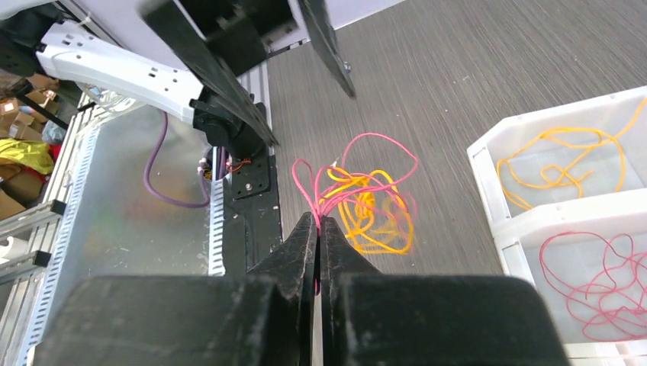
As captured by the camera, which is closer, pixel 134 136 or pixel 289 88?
pixel 289 88

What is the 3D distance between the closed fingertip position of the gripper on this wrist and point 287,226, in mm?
359

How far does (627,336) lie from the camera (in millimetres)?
311

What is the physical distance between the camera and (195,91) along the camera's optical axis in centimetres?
46.8

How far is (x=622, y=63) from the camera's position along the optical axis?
438 mm

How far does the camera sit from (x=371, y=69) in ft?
1.95

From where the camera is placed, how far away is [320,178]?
52.2 centimetres

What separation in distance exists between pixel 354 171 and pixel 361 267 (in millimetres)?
424

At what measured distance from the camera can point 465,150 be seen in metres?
0.46

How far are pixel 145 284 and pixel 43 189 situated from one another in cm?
288.4

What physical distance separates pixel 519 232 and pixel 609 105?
0.17m

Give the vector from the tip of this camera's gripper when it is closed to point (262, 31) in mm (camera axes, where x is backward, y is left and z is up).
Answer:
(-125, 49, 144)

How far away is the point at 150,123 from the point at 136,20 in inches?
8.39

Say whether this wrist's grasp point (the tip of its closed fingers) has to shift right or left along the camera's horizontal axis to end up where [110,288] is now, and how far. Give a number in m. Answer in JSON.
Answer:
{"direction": "left", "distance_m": 0.019}

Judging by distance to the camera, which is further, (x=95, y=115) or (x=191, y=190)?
(x=95, y=115)

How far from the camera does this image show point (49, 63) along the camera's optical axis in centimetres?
41.8

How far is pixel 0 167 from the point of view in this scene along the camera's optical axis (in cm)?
207.2

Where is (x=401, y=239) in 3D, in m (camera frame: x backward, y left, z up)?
(-0.432, -0.100, -0.073)

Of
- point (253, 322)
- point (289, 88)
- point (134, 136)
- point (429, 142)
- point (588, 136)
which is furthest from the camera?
point (134, 136)

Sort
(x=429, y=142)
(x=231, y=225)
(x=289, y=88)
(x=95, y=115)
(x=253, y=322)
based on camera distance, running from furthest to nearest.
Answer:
(x=95, y=115)
(x=289, y=88)
(x=231, y=225)
(x=429, y=142)
(x=253, y=322)

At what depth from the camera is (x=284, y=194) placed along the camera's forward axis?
53.1 centimetres

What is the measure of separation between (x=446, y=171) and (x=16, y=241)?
87.5cm

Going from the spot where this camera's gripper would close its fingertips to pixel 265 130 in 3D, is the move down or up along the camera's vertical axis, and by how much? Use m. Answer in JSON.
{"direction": "up", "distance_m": 0.058}

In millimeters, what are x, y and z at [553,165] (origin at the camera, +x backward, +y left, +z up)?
(-403, -281, 23)

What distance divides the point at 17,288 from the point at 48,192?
8.94 inches

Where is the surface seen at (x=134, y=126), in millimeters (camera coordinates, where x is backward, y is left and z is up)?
(-768, 447, 134)

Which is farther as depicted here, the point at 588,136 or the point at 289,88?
the point at 289,88
